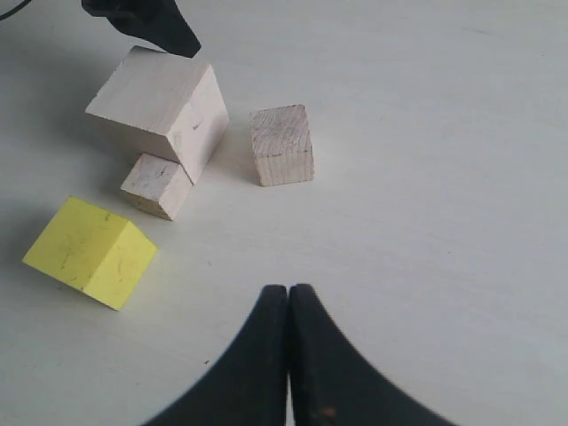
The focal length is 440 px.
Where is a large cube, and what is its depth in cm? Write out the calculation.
Pixel: (161, 106)
Edge pixels: (109, 79), (219, 138)
Size in the image = sqrt((219 - 109)^2 + (138 - 79)^2) = 125 px
Physical size ≈ 11.0 cm
Distance = focal length * physical size / size in the image = 440 * 11.0 / 125 = 38.7 cm
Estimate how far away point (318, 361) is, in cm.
7.9
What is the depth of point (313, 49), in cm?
47.9
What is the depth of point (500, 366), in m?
0.312
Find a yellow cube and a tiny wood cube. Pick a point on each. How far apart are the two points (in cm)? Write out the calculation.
Yellow cube: at (91, 248), depth ≈ 32.6 cm
Tiny wood cube: at (282, 151), depth ≈ 36.0 cm
Gap in the image plane ≈ 16.0 cm
Depth gap = 36.0 - 32.6 = 3.4 cm
Total distance = sqrt(gap in the image plane^2 + depth gap^2) = sqrt(16.0^2 + 3.4^2) = 16.4 cm
